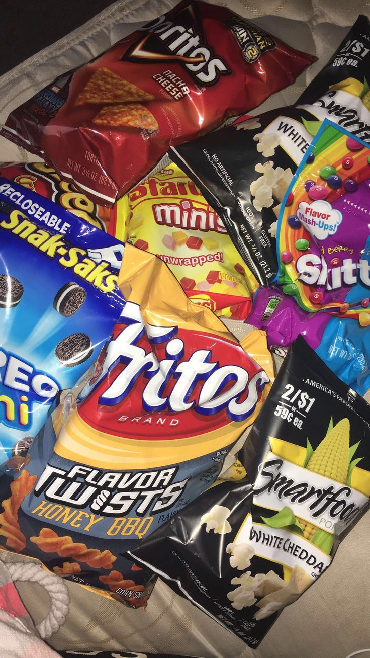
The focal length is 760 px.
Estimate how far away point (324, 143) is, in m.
0.535
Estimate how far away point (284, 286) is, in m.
0.553
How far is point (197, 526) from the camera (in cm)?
52.0
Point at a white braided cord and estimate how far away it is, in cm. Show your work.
Location: (52, 591)
Endpoints: (27, 562), (62, 624)
Size in the image = √((62 - 27)² + (624 - 562)²) = 71 px
Physical size ≈ 5.2 cm
Depth = focal length × physical size / size in the image = 760 × 5.2 / 71 = 55.7 cm
